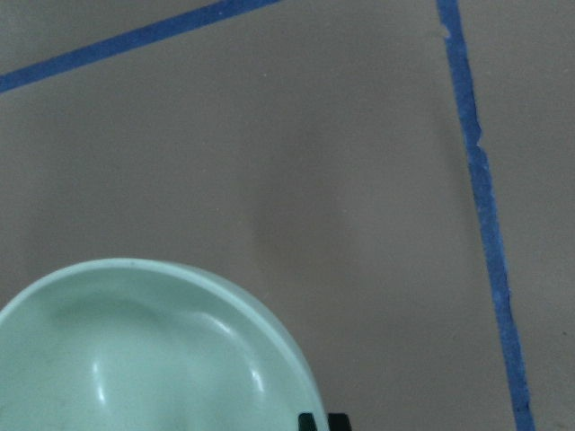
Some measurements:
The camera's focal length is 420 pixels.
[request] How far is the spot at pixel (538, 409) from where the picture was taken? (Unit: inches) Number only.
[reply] 9.0
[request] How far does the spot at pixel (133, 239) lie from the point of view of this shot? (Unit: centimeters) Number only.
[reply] 25.4
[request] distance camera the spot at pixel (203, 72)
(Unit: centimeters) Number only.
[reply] 23.3
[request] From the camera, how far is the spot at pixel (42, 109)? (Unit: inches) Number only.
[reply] 9.9
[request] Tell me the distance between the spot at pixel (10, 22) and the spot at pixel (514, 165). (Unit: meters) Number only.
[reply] 0.298
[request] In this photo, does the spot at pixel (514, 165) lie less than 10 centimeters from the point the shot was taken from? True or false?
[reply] false
